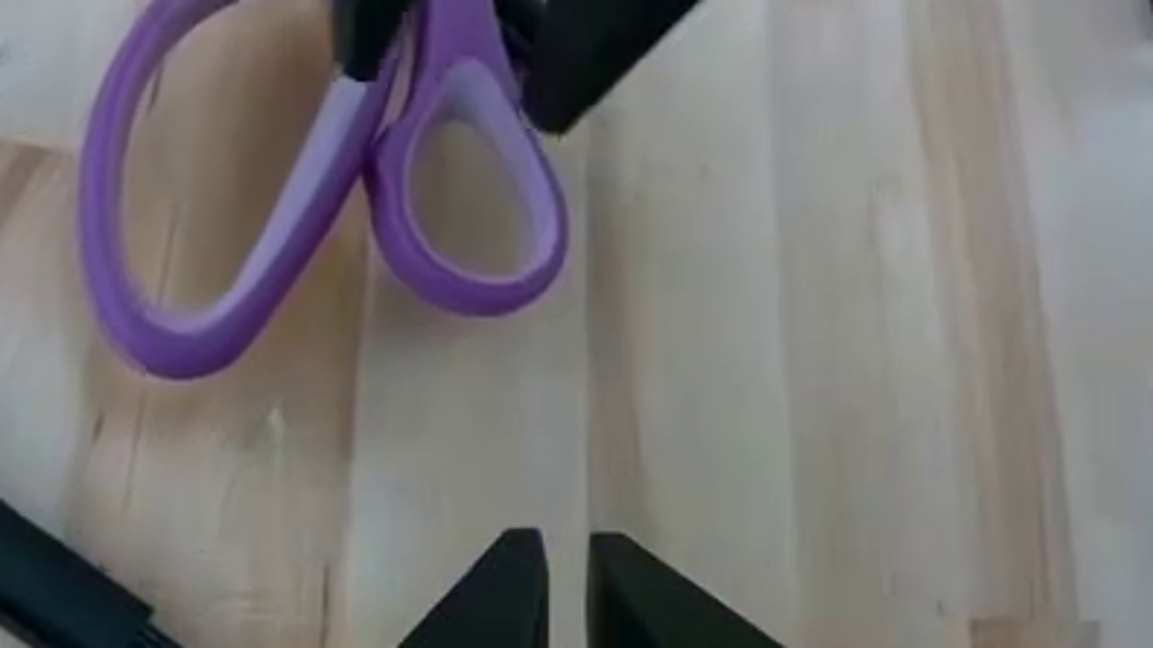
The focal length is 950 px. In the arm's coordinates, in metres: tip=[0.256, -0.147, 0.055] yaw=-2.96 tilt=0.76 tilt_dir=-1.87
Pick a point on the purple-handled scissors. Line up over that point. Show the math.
Purple-handled scissors: at (328, 164)
Where the gripper would land: (409, 618)
Gap right in the picture ≈ -0.024 m
Gap up in the picture ≈ 0.064 m
Picture right, in the arm's axes = (cos(yaw), sin(yaw)) = (cos(-2.96), sin(-2.96)) = (-0.984, -0.181)
Picture up, in the arm's axes = (-sin(yaw), cos(yaw)) = (0.181, -0.984)
Move = gap right × picture right + gap up × picture up = -0.024 × (-0.984, -0.181) + 0.064 × (0.181, -0.984) = (0.035, -0.059) m
Target = tip + move = (0.256, -0.147) + (0.035, -0.059) = (0.291, -0.206) m
Length of the move = √(0.035² + (-0.059)²) = 0.069 m
Lined up before the move (within 0.02 m)? 0.069 ≥ 0.02, so no
